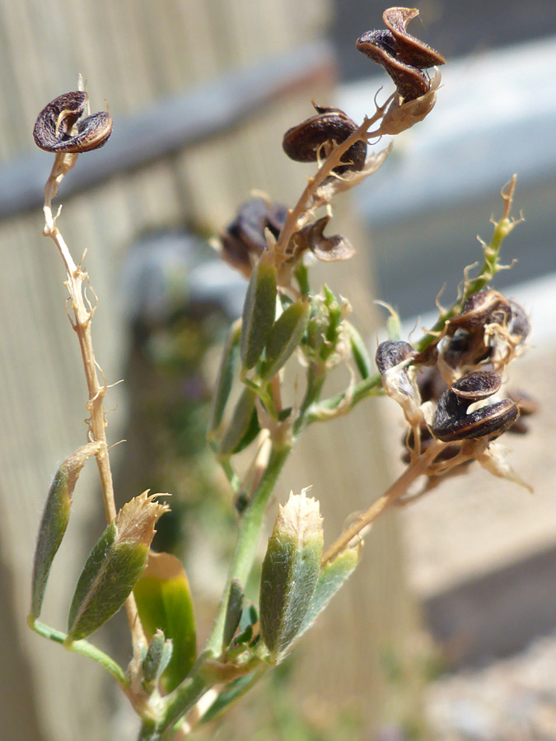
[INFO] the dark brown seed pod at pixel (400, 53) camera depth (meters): 0.078
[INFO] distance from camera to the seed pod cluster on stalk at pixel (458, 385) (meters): 0.080
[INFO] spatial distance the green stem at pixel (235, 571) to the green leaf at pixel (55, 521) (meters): 0.014
